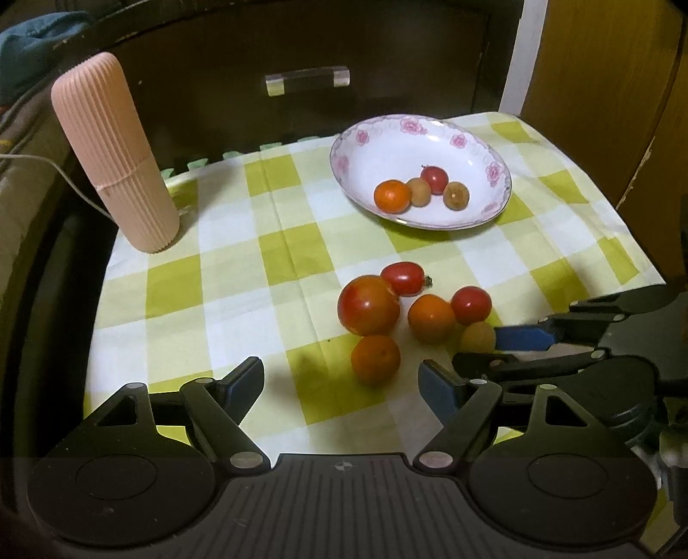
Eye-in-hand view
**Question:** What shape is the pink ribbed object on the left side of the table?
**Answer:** A tall cylinder

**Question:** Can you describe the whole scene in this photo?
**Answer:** A table covered with a checkered yellow-green and white cloth holds several red and orange tomatoes or similar round fruits, some loose and some in a white dish with pink flowers. A pink ribbed object stands at the left, and a dark panel with a handle is behind the table. Black gripper fingers reach in from the bottom, and another black mechanical gripper is at the right.

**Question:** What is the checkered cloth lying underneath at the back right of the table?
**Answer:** A floral-rimmed bowl

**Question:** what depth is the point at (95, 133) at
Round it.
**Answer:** About 15 cm.

